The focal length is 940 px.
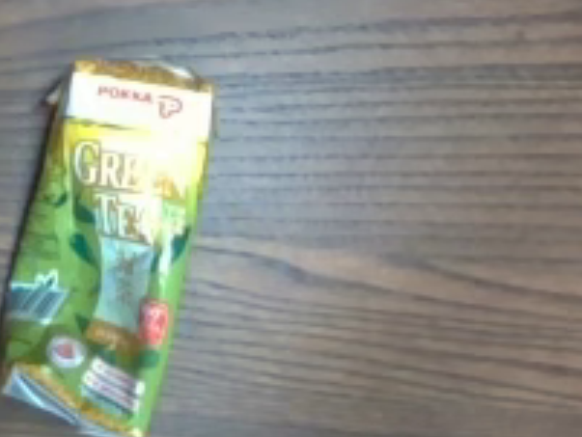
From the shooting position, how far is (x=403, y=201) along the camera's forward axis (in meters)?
0.41

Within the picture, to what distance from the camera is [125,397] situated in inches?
12.92

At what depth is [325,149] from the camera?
0.40 metres

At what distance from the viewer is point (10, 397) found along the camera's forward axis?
0.36 metres

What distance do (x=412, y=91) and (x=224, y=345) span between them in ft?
0.44

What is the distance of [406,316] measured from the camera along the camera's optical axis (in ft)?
1.35

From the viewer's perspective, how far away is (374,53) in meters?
0.41

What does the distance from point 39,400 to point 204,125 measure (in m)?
0.12

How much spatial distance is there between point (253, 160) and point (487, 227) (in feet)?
0.34

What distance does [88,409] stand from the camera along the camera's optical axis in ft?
1.08

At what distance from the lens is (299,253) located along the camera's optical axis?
39.9 cm

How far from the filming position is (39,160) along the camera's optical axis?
370mm

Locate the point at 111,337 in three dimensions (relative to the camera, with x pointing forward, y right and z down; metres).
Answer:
(0.332, -0.064, 0.042)

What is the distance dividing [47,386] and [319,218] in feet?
0.44

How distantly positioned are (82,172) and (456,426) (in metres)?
0.19

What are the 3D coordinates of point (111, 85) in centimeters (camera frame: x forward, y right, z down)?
(33.5, -6.5, -4.8)

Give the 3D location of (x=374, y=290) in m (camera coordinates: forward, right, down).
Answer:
(0.408, 0.033, 0.030)
